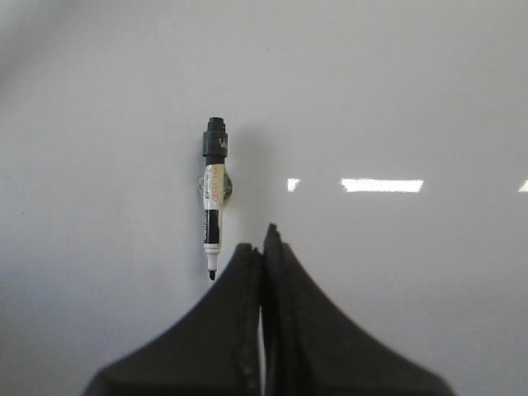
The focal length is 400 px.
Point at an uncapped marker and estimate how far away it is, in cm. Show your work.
Position in the image: (212, 203)
Endpoints: (203, 198), (223, 198)
Apparent size = 223 - 203 = 20 px
Physical size: about 1.7 cm
Depth = focal length * physical size / apparent size = 400 * 1.7 / 20 = 34.0 cm
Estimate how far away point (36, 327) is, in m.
0.358
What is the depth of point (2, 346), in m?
0.360
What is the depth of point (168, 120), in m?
0.375
